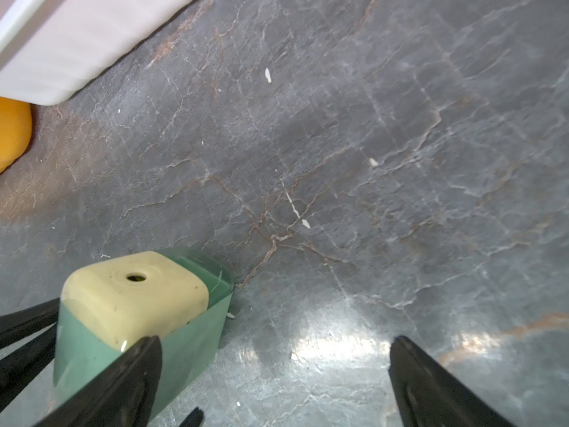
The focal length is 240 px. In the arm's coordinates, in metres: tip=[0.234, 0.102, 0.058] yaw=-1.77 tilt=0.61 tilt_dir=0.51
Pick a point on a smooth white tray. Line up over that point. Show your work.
Smooth white tray: pixel (61, 48)
Where the gripper would land: (312, 302)
Error right in the picture ≈ -0.165 m
Error up in the picture ≈ 0.153 m
Picture right, in the arm's axes = (cos(yaw), sin(yaw)) = (cos(-1.77), sin(-1.77)) = (-0.198, -0.980)
Picture up, in the arm's axes = (-sin(yaw), cos(yaw)) = (0.980, -0.198)
Move = error right × picture right + error up × picture up = -0.165 × (-0.198, -0.980) + 0.153 × (0.980, -0.198) = (0.183, 0.131) m
New position = tip + move = (0.234, 0.102) + (0.183, 0.131) = (0.417, 0.233) m
Length of the move = √(0.183² + 0.131²) = 0.225 m
Lined up before moving (within 0.02 m)? 0.225 ≥ 0.02, so no
